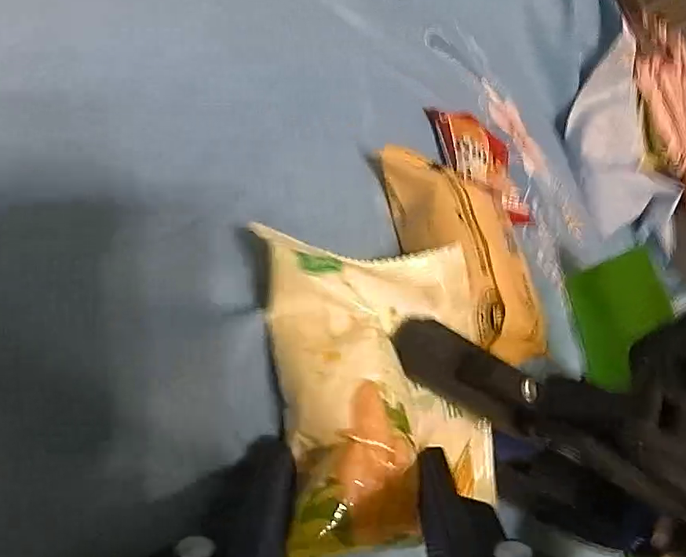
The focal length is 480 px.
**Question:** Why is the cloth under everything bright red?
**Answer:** It's not red; it's grayish blue.

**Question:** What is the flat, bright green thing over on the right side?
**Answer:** It looks like a plain green card or panel with straight edges, though I can't tell exactly what it is.

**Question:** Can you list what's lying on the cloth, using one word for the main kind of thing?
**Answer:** Packets

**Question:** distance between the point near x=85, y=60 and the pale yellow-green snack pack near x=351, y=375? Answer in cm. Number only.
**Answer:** 11.5

